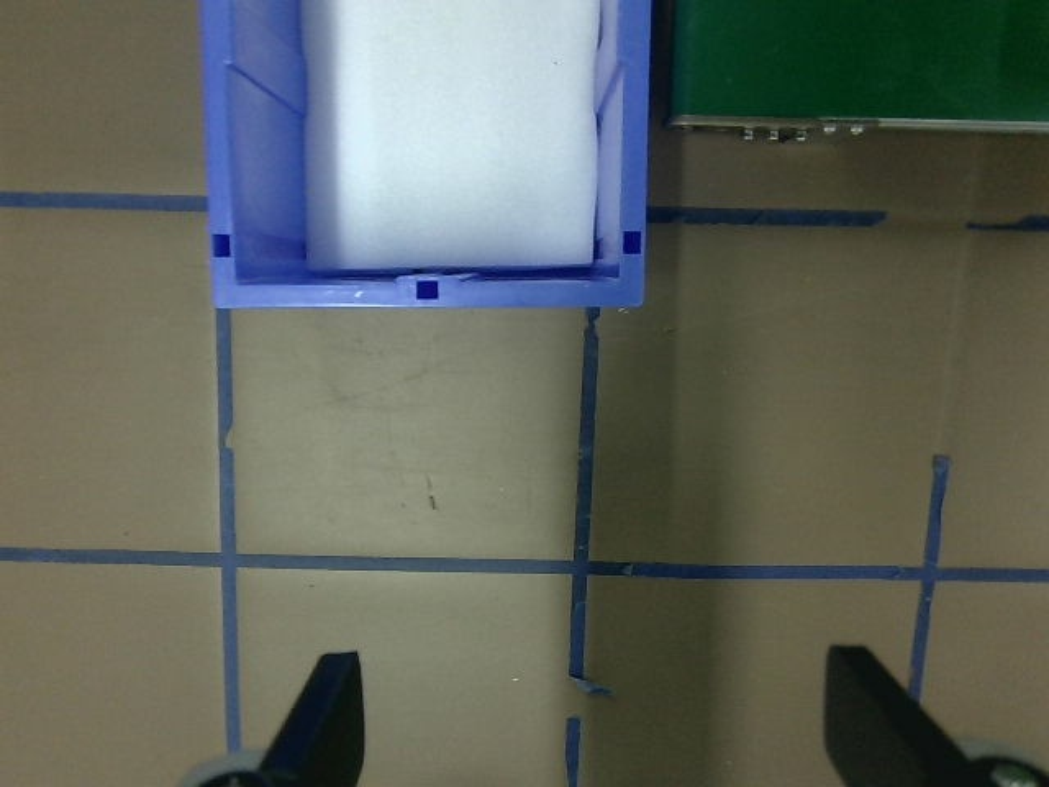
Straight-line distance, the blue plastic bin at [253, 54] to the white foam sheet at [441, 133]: 11.4 cm.
